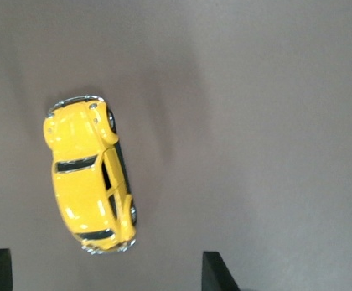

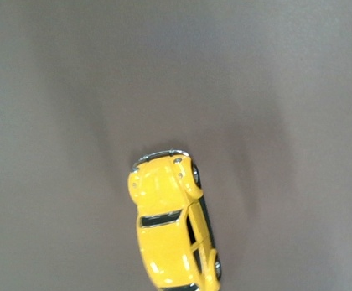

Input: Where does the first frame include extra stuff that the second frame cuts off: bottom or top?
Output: Bottom
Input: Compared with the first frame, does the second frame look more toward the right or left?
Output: Left
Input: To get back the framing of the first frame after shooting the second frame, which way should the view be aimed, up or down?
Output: Down
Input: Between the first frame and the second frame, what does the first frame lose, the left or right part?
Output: Left
